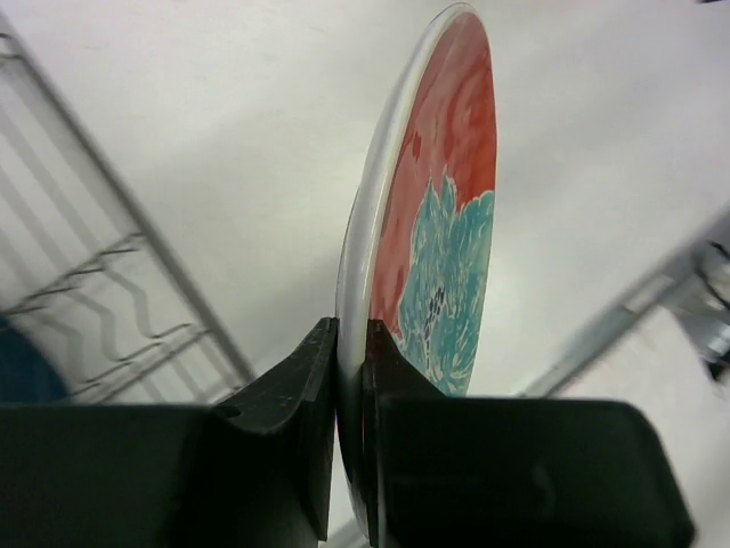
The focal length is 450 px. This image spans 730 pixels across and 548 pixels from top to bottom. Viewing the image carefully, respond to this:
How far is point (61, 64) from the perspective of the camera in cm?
41.3

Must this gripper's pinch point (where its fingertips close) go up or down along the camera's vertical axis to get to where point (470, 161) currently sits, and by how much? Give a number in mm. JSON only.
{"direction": "up", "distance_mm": 76}

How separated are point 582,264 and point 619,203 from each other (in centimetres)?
9.2

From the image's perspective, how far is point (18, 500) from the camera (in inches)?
1.20

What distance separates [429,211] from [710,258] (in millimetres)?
532

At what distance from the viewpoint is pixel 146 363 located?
16.29 inches

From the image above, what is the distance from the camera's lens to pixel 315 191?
457 mm

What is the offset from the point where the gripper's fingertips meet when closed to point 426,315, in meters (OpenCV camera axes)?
(0.032, 0.000, 0.051)

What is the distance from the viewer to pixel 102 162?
416mm

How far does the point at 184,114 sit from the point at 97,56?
0.309 ft

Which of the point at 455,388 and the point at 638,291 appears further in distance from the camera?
the point at 638,291

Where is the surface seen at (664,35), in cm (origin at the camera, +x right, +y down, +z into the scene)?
(37.4, -30.7, 55.5)

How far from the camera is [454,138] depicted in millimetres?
203

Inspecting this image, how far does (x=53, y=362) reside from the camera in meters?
0.398

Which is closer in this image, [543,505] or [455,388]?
[543,505]

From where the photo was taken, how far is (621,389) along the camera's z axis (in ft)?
1.672

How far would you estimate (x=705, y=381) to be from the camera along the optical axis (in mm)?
534

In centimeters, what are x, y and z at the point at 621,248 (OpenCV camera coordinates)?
(30.2, -3.8, 52.7)

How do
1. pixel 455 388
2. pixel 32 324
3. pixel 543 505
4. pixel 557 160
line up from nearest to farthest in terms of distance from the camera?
pixel 543 505 < pixel 455 388 < pixel 32 324 < pixel 557 160

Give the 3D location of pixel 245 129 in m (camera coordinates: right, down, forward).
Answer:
(-0.123, -0.151, 0.445)

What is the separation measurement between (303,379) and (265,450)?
0.046 metres

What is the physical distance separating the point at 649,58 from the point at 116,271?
65.9 centimetres

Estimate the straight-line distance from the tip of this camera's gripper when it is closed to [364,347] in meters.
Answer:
0.040

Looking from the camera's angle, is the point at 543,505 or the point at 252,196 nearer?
the point at 543,505

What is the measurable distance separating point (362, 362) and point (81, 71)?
465mm

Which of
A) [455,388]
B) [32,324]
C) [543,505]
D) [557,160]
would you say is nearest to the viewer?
[543,505]

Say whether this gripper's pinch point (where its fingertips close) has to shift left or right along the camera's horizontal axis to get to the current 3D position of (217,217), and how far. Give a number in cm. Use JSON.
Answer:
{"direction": "left", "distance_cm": 14.2}
